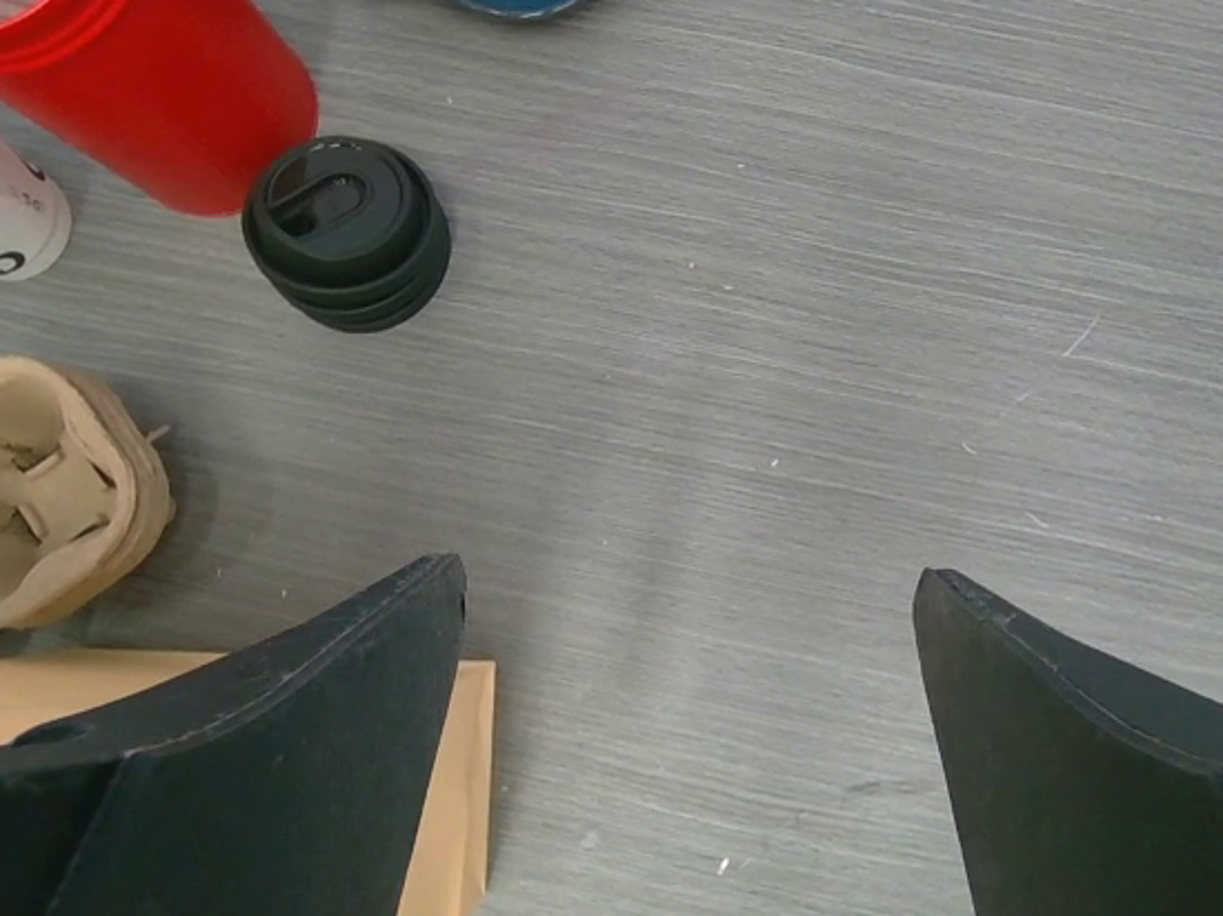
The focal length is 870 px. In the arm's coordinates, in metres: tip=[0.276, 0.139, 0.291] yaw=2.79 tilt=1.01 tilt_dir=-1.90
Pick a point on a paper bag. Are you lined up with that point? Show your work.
Paper bag: at (454, 839)
Going straight down, the gripper lands at: (713, 596)
Offset right in the picture: about -0.107 m
Offset up in the picture: about -0.101 m
Picture right, in the arm's axes = (cos(yaw), sin(yaw)) = (cos(2.79), sin(2.79)) = (-0.939, 0.344)
Picture up, in the arm's axes = (-sin(yaw), cos(yaw)) = (-0.344, -0.939)
Move = offset right * picture right + offset up * picture up = -0.107 * (-0.939, 0.344) + (-0.101) * (-0.344, -0.939) = (0.135, 0.058) m
Target = tip + move = (0.276, 0.139) + (0.135, 0.058) = (0.411, 0.197) m
Distance to move = sqrt(0.135^2 + 0.058^2) = 0.147 m
Lined up (within 0.02 m)? 0.147 >= 0.02, so no
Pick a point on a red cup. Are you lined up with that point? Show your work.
Red cup: at (147, 61)
Going straight down, the gripper lands at: (713, 596)
Offset right in the picture: about -0.222 m
Offset up in the picture: about 0.206 m
Picture right, in the arm's axes = (cos(yaw), sin(yaw)) = (cos(2.79), sin(2.79)) = (-0.939, 0.344)
Picture up, in the arm's axes = (-sin(yaw), cos(yaw)) = (-0.344, -0.939)
Move = offset right * picture right + offset up * picture up = -0.222 * (-0.939, 0.344) + 0.206 * (-0.344, -0.939) = (0.138, -0.270) m
Target = tip + move = (0.276, 0.139) + (0.138, -0.270) = (0.414, -0.131) m
Distance to move = sqrt(0.138^2 + (-0.270)^2) = 0.303 m
Lined up (within 0.02 m)? 0.303 >= 0.02, so no
